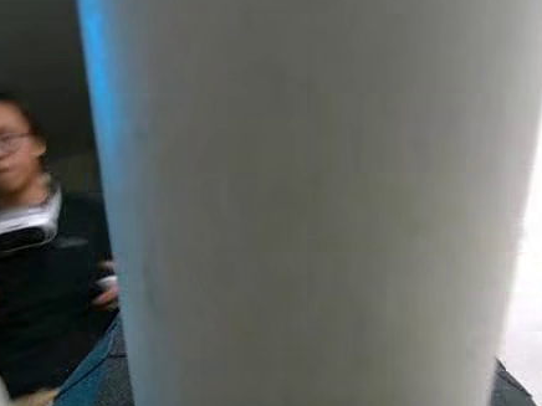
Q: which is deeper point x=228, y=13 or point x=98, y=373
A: Point x=98, y=373 is the more distant one.
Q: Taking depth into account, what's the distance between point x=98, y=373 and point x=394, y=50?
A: Somewhere around 6.0 centimeters.
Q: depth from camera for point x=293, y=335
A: I'd estimate 5.2 centimeters.
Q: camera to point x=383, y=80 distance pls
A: It's 4.7 centimeters away.
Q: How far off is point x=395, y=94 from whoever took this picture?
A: Approximately 4.7 centimeters.
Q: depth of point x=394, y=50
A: Close to 4.7 centimeters.
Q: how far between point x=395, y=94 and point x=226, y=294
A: Around 2.5 centimeters.
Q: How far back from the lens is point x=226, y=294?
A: The depth is 5.1 centimeters.
